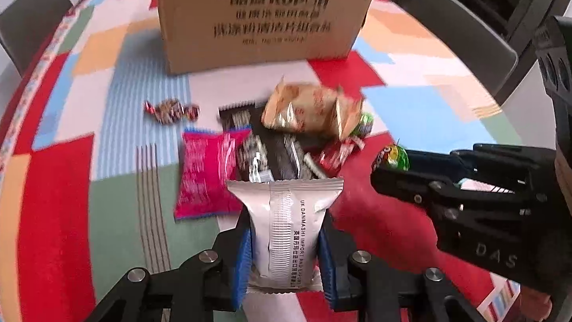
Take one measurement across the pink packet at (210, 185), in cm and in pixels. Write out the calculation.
True size ~ 6.0 cm
Endpoints: (207, 215), (216, 133)
Size in pixels = sqrt((216 - 207)**2 + (215 - 133)**2) = 82 px
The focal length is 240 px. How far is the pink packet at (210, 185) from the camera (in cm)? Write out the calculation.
Distance from the camera = focal length * true size / size in pixels = 240 * 6.0 / 82 = 17.6 cm
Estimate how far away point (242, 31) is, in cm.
22.7
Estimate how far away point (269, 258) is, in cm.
9.5
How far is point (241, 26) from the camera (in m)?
0.22
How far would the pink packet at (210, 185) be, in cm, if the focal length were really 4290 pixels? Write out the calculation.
Distance from the camera = focal length * true size / size in pixels = 4290 * 6.0 / 82 = 313.9 cm
